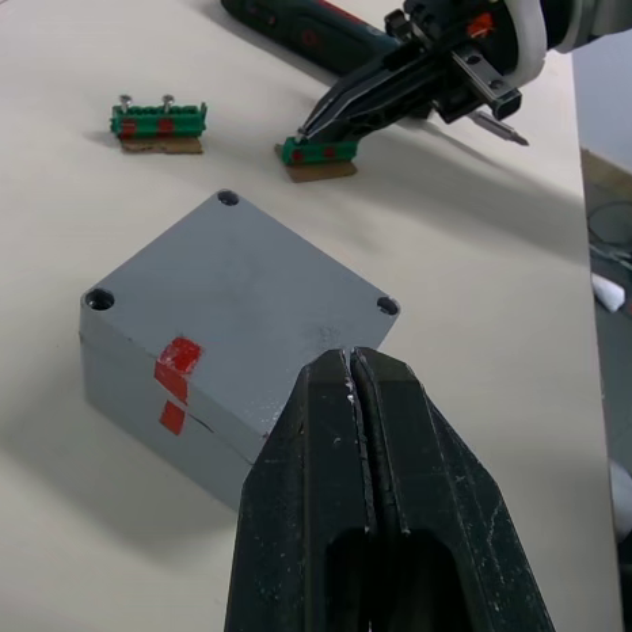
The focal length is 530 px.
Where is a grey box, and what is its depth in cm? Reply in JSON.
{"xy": [202, 331], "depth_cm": 15.2}
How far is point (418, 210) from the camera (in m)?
0.31
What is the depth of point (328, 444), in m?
0.07
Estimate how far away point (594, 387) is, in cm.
27.5
